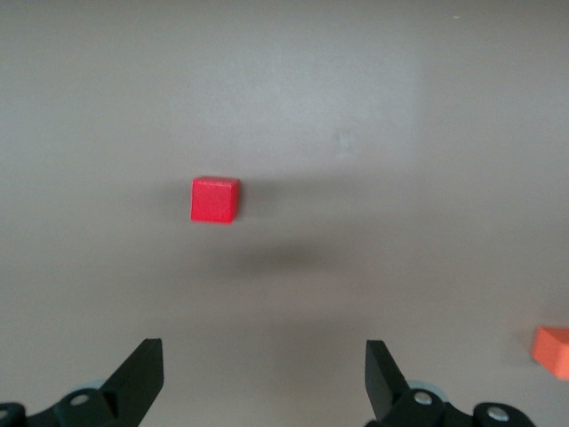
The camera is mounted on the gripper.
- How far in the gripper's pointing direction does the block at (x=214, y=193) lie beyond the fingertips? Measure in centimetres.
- 24.1 centimetres
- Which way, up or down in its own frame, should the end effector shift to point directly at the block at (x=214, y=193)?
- up
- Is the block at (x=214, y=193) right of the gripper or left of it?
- left
